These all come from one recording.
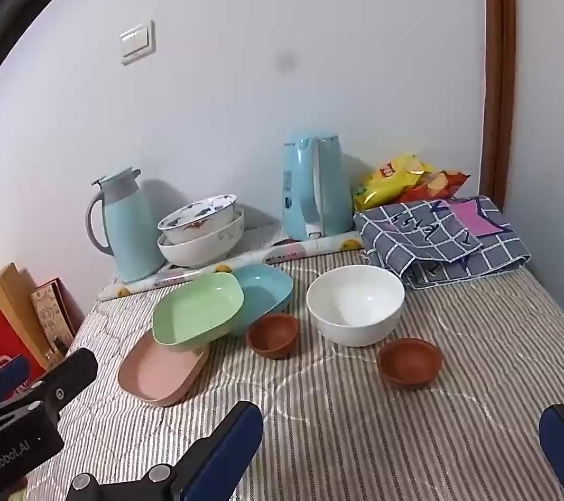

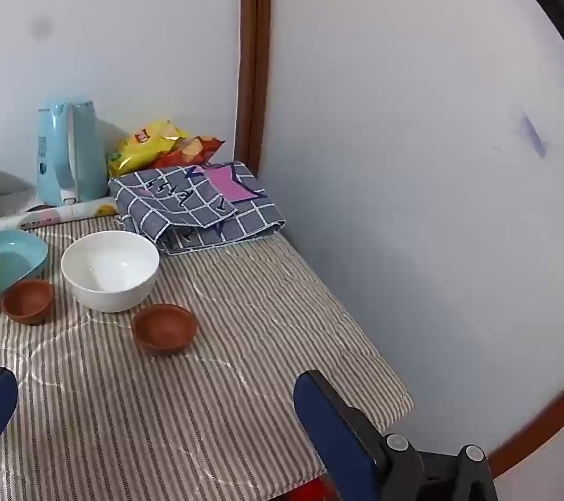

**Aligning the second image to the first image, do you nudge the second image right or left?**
Right

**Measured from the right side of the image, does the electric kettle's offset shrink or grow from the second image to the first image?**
Shrink

